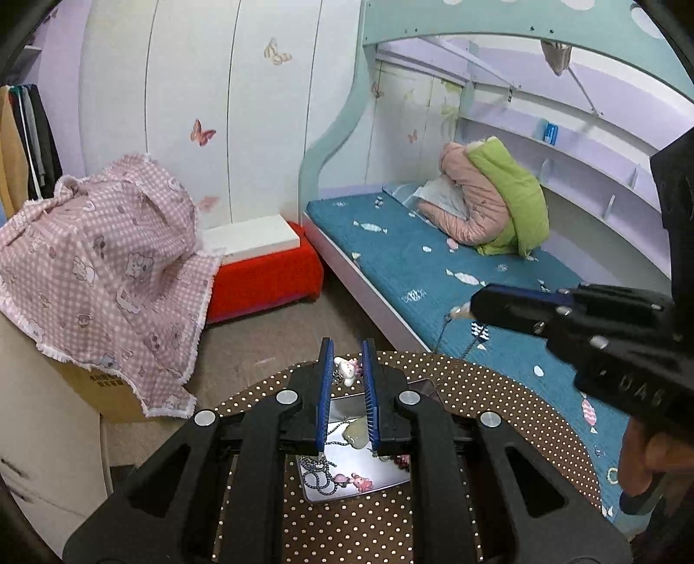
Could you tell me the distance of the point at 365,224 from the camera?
50.24 inches

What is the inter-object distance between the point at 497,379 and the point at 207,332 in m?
1.245

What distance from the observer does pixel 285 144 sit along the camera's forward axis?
3.900 feet

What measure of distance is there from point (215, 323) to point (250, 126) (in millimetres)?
985

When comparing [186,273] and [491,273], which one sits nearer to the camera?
[186,273]

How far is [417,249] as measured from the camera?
44.74 inches

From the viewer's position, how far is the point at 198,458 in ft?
0.157

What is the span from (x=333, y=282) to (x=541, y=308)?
1491 mm

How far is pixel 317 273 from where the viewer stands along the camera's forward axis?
1.309 meters

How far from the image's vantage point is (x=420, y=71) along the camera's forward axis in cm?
121.2

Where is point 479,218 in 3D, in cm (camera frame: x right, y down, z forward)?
(61.7, -28.4, 111.0)

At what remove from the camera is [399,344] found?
2.875ft

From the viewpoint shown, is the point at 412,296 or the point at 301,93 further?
the point at 301,93

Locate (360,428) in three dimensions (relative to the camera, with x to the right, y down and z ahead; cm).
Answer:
(1.4, 16.3, 25.8)

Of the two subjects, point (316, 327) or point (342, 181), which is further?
point (342, 181)

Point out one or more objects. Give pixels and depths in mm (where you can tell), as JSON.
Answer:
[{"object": "blue cover", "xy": [433, 260], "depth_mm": 1086}, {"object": "brown polka-dot cloth", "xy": [498, 390], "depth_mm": 304}, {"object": "shiny metal tray", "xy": [385, 477], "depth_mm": 216}, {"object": "thin chain", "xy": [446, 322]}, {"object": "red bench", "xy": [264, 277], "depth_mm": 1162}, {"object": "pale pendant", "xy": [357, 434], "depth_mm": 253}]

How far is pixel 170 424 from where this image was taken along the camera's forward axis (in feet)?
2.521

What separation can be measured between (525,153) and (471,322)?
1201mm
